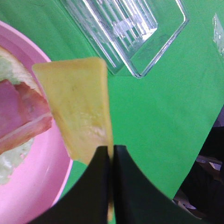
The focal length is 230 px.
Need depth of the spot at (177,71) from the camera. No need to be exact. approximately 15in
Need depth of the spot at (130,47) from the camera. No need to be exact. approximately 12in
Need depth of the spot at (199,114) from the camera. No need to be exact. approximately 17in
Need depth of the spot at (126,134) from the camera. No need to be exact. approximately 12in
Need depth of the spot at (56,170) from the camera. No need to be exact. approximately 9in
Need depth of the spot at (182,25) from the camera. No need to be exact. approximately 12in
